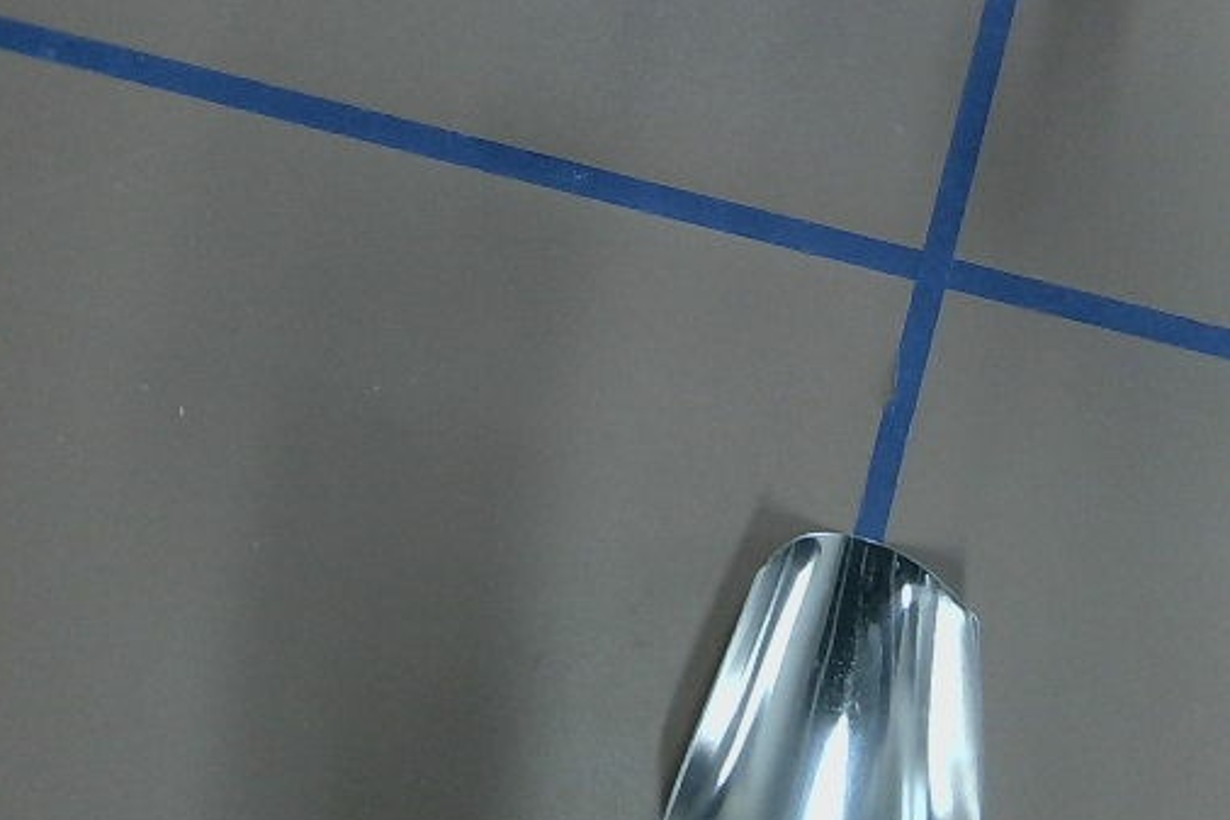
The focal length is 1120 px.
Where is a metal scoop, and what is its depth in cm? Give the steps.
Pixel: (832, 743)
Endpoints: (696, 722), (980, 722)
Apparent size = 980 - 696 = 284 px
Physical size ≈ 8.7 cm
Distance from the camera = focal length · physical size / apparent size = 1120 · 8.7 / 284 = 34.3 cm
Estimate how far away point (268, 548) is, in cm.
35.0
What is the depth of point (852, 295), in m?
0.360
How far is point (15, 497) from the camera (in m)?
0.347
